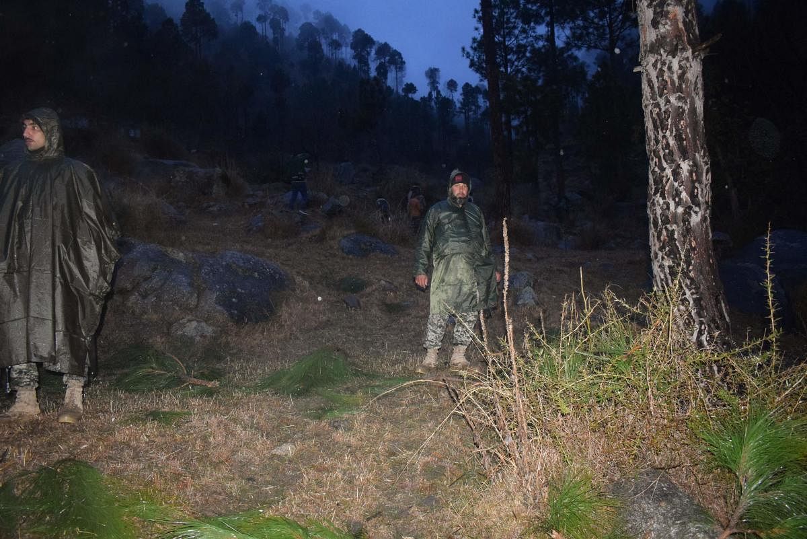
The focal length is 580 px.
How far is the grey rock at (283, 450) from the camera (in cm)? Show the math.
Edge pixels: (271, 450), (295, 452)
Real size ≈ 14.8 cm
Size in the image = √((295 − 271)² + (452 − 450)²) = 24 px
Distance from the camera = focal length × real size ÷ size in the image = 580 × 14.8 ÷ 24 = 357.7 cm
